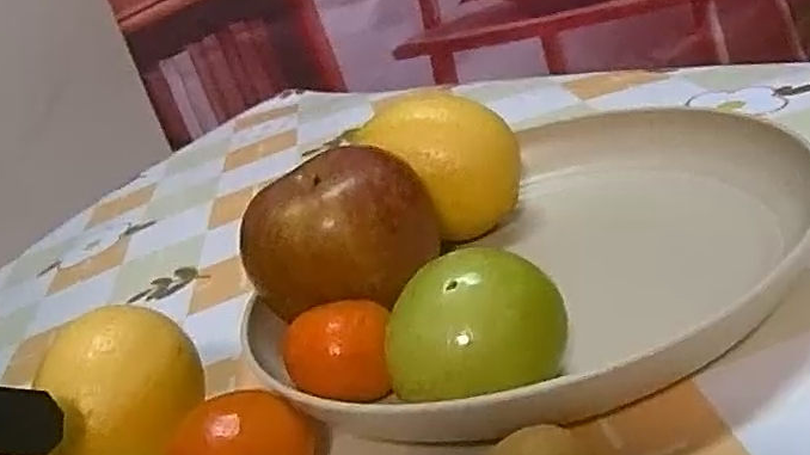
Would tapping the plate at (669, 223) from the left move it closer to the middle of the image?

no

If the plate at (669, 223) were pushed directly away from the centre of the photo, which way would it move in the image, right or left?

right

